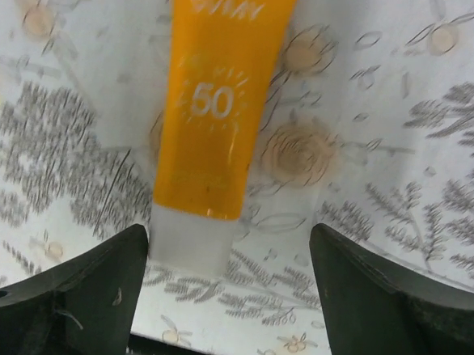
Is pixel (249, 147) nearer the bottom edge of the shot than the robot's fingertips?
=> No.
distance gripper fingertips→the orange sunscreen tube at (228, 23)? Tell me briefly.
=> 8.1 centimetres in a straight line.
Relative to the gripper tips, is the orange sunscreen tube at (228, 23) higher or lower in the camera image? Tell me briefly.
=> The orange sunscreen tube at (228, 23) is higher in the camera image.
